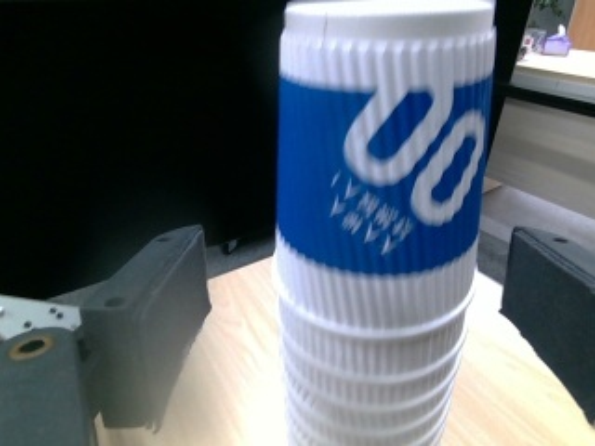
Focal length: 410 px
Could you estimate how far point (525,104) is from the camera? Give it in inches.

63.4 inches

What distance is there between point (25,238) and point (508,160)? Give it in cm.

179.8 centimeters

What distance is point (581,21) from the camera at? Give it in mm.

3713 millimeters

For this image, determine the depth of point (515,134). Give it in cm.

167.4 centimeters

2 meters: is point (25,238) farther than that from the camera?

No

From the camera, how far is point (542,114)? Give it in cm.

156.2 centimeters

